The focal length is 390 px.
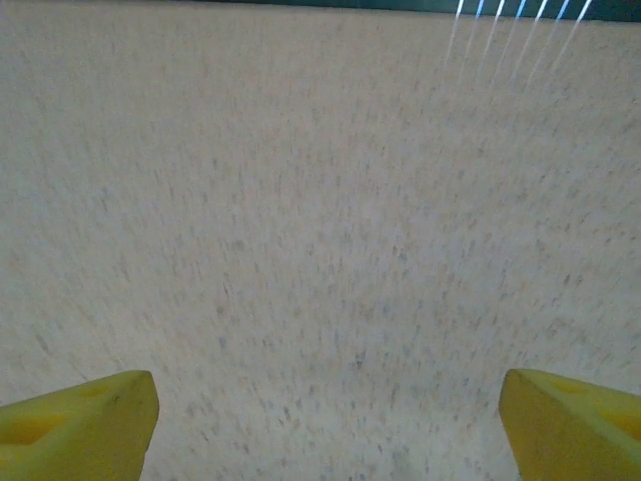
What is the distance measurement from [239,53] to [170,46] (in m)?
0.07

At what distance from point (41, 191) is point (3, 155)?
2.27 inches

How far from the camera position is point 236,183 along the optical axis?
27.1 cm

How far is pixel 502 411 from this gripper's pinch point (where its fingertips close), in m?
0.04

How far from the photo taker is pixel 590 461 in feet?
0.21

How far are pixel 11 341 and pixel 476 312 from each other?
25.9 cm

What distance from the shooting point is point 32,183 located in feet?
0.91

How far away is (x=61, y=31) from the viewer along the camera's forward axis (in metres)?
0.39

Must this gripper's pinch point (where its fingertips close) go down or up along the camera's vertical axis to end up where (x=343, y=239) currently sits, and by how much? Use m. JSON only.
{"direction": "up", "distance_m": 0.037}

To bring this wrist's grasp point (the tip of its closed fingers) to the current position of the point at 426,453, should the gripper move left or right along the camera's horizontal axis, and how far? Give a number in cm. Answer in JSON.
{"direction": "right", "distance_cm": 4.7}

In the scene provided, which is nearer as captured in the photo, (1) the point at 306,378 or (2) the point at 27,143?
(1) the point at 306,378

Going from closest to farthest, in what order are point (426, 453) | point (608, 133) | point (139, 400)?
point (139, 400) → point (426, 453) → point (608, 133)

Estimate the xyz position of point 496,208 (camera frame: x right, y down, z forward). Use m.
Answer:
(0.112, -0.023, 0.252)

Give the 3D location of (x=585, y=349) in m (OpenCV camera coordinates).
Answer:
(0.137, 0.055, 0.202)

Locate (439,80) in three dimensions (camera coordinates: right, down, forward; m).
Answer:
(0.097, -0.135, 0.322)

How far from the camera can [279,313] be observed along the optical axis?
0.721 ft

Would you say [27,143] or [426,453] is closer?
[426,453]

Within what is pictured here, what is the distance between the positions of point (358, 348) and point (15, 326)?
0.639 ft

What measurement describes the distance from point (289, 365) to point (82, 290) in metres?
0.13

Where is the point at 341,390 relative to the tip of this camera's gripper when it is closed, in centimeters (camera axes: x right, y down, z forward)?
(0.8, 3.9, 10.4)

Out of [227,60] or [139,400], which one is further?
[227,60]

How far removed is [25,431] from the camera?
7.2 cm

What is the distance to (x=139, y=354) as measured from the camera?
21.0 centimetres

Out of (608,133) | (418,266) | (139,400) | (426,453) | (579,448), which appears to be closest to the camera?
(579,448)

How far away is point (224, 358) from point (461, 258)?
0.481 feet

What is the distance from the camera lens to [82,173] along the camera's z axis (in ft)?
0.93

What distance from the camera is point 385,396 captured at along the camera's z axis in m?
0.19
